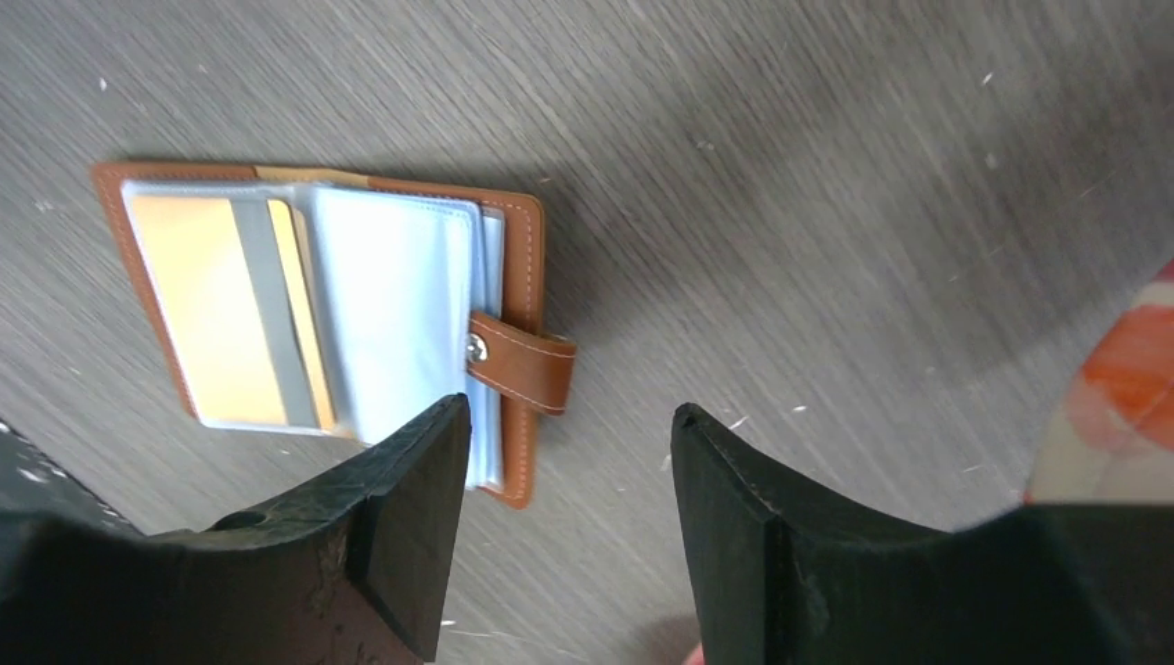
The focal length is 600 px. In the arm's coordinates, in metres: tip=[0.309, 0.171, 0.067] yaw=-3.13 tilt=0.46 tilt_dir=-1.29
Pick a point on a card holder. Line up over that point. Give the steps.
Card holder: pixel (519, 360)
Going straight down, the gripper lands at: (592, 325)
Gap right in the picture ≈ -0.017 m
Gap up in the picture ≈ 0.002 m
Picture right, in the arm's axes = (cos(yaw), sin(yaw)) = (cos(-3.13), sin(-3.13)) = (-1.000, -0.012)
Picture up, in the arm's axes = (-sin(yaw), cos(yaw)) = (0.012, -1.000)
Move = gap right × picture right + gap up × picture up = -0.017 × (-1.000, -0.012) + 0.002 × (0.012, -1.000) = (0.017, -0.002) m
New position = tip + move = (0.309, 0.171) + (0.017, -0.002) = (0.326, 0.169) m
Length of the move = √(0.017² + (-0.002)²) = 0.017 m
Lined up before the move (within 0.02 m)? 0.017 < 0.02, so yes
